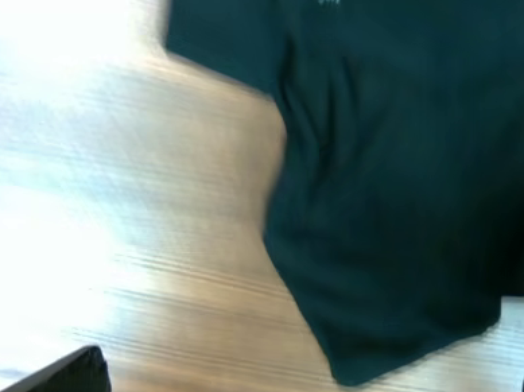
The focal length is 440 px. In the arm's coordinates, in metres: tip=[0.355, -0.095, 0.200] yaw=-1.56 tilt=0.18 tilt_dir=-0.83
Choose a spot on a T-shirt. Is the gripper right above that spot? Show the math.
T-shirt: at (515, 103)
Spot straight below the gripper: (277, 159)
Error right in the picture ≈ 0.163 m
Error up in the picture ≈ 0.038 m
Picture right, in the arm's axes = (cos(yaw), sin(yaw)) = (cos(-1.56), sin(-1.56)) = (0.011, -1.000)
Picture up, in the arm's axes = (-sin(yaw), cos(yaw)) = (1.000, 0.011)
Move = error right · picture right + error up · picture up = 0.163 · (0.011, -1.000) + 0.038 · (1.000, 0.011) = (0.040, -0.163) m
Target = tip + move = (0.355, -0.095) + (0.040, -0.163) = (0.395, -0.258) m
Length of the move = √(0.040² + (-0.163)²) = 0.168 m
Lined up (within 0.02 m)? 0.168 ≥ 0.02, so no
